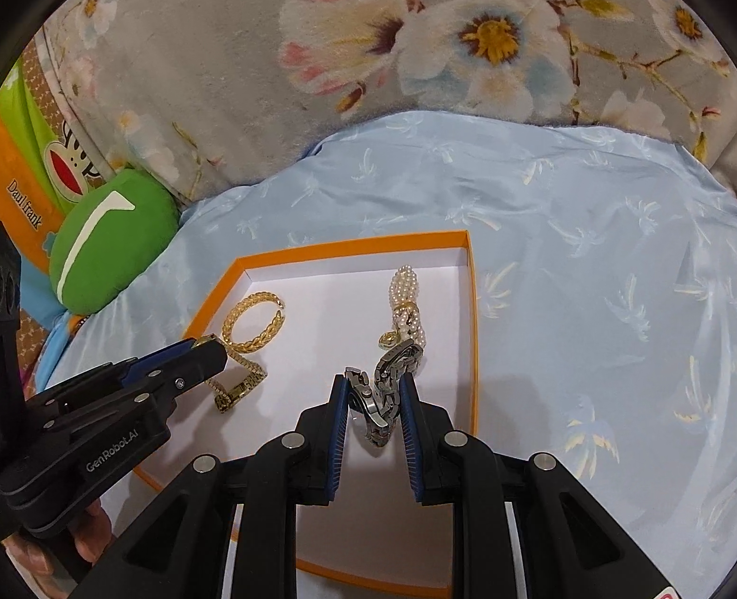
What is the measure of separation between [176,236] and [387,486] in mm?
495

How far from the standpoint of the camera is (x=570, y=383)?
0.411ft

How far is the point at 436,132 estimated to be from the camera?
29.1 centimetres

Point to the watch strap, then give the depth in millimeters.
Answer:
[239, 387], 182 millimeters

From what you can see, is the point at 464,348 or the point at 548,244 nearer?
the point at 464,348

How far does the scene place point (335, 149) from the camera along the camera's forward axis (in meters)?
0.349

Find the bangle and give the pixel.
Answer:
(253,323)

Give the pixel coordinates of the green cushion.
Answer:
(106,249)

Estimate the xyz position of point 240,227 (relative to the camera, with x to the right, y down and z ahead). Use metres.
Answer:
(-0.167, -0.095, 0.349)

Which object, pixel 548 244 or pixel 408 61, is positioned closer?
pixel 548 244

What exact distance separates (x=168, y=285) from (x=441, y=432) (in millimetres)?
385

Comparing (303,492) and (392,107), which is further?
(392,107)

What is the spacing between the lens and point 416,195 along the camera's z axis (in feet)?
0.886

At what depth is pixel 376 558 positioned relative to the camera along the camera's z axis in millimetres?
93

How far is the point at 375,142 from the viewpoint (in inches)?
12.46

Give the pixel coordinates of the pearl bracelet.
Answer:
[405, 302]

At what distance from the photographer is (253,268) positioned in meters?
0.258

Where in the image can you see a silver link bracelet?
(389, 387)

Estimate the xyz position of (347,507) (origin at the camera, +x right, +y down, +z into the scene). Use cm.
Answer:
(-1.0, 9.9, 11.5)

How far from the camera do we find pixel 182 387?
11.6cm

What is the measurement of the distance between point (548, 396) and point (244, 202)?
428 mm

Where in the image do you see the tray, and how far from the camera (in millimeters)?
[473, 325], 143 millimeters

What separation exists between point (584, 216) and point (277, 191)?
365 mm
